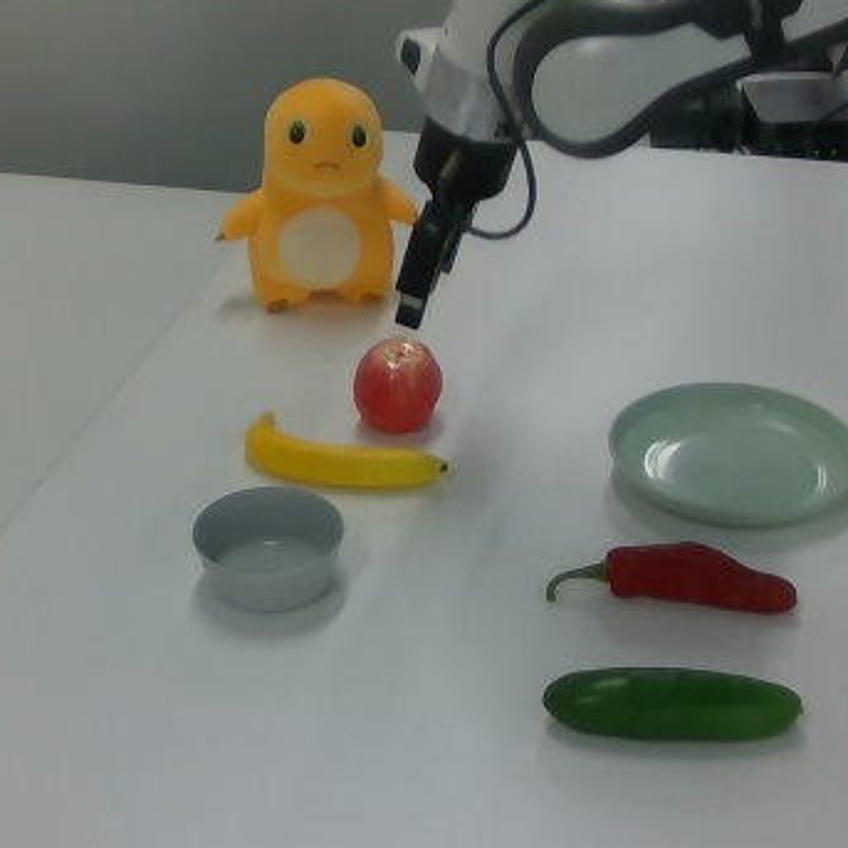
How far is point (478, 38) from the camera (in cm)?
105.9
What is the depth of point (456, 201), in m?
1.150
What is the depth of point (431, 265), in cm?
115.3
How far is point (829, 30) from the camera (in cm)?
89.5
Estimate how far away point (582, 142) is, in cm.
97.8
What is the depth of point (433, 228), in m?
1.141
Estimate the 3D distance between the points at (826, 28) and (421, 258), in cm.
34.5
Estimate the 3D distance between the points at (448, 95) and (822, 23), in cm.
27.9
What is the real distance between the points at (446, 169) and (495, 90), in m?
0.078
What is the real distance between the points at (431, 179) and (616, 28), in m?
0.234
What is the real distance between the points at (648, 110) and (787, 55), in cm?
8.6
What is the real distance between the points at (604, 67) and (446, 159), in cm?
20.2
